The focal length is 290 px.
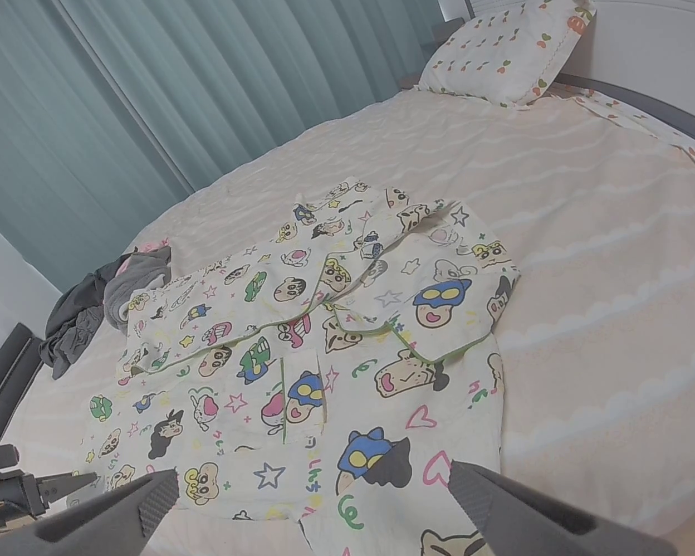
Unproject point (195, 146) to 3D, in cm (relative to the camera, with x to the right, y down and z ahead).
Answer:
(-84.5, -78.8, 148.1)

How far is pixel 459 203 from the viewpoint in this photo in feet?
1.141

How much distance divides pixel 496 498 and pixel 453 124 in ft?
2.408

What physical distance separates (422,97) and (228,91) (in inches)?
40.25

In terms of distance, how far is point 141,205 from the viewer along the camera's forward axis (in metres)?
1.583

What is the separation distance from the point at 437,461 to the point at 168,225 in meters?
1.311

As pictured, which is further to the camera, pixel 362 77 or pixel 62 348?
pixel 362 77

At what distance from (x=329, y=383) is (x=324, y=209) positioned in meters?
0.354

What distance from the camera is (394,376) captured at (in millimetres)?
204

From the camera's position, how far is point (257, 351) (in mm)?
294

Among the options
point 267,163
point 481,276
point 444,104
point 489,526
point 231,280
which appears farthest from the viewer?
point 267,163

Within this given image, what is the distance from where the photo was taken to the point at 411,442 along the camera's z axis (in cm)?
16.9

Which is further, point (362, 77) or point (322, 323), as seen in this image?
point (362, 77)

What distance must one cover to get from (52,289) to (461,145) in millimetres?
2925

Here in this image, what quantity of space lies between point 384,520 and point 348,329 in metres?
0.157

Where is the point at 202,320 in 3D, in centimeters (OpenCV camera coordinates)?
(-21.2, 5.8, 38.6)

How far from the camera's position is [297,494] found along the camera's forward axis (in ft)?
0.568

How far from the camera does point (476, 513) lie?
0.072 m

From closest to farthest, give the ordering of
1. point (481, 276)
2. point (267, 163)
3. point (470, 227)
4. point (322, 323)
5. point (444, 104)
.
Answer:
point (481, 276)
point (322, 323)
point (470, 227)
point (444, 104)
point (267, 163)

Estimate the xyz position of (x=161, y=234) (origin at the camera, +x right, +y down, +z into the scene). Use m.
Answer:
(-0.758, -0.203, 1.050)

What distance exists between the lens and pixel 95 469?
24.1 cm

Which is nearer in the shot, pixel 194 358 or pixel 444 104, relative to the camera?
pixel 194 358

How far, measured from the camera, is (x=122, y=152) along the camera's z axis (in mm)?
1372
